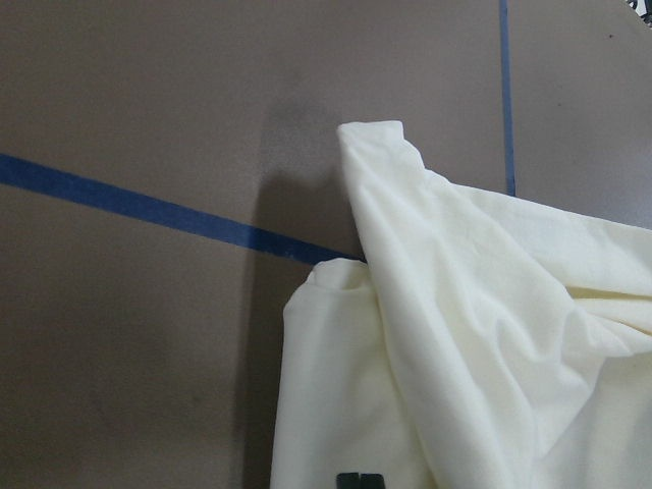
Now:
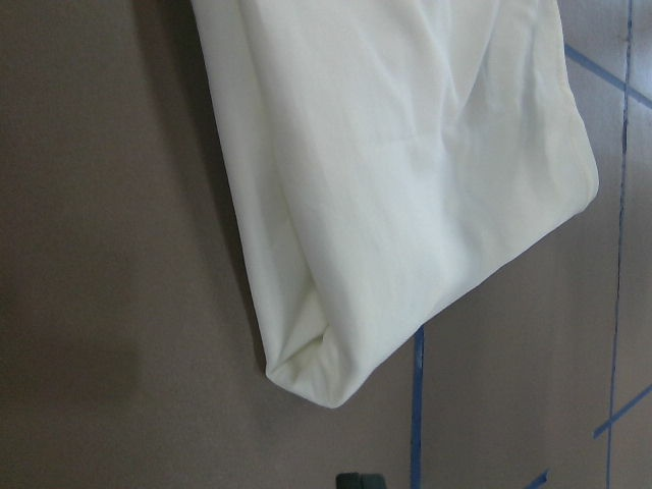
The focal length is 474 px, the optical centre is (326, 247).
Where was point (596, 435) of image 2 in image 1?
out of view
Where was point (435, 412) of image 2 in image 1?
out of view
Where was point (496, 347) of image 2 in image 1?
out of view
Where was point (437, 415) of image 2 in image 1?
out of view
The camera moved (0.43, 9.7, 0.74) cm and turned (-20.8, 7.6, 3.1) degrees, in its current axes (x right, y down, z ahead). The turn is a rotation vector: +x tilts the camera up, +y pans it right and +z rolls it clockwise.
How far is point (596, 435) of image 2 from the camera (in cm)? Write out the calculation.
Same point in image 1: out of view, so can't triangulate
Estimated depth ≈ 55.2 cm
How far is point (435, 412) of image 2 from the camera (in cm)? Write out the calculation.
Same point in image 1: out of view, so can't triangulate
Estimated depth ≈ 32.2 cm
